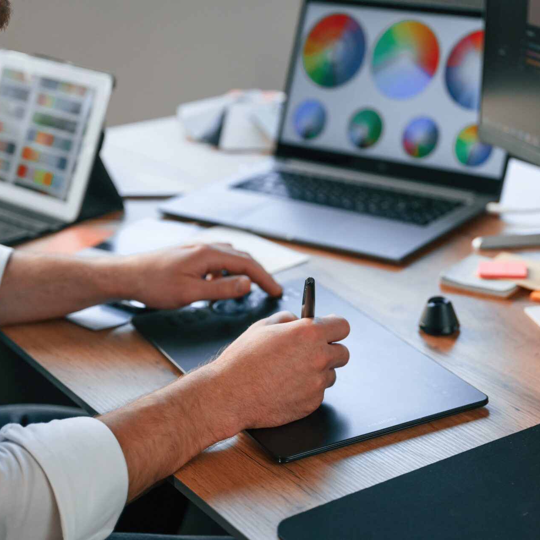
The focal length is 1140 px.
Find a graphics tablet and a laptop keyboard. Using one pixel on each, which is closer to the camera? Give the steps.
Graphics tablet: at (357, 390), depth ≈ 94.7 cm
Laptop keyboard: at (352, 197), depth ≈ 130.9 cm
Compare the depths: 94.7 < 130.9
Answer: graphics tablet
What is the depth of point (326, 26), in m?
1.391
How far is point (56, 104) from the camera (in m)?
1.292
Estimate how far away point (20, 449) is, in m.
0.869
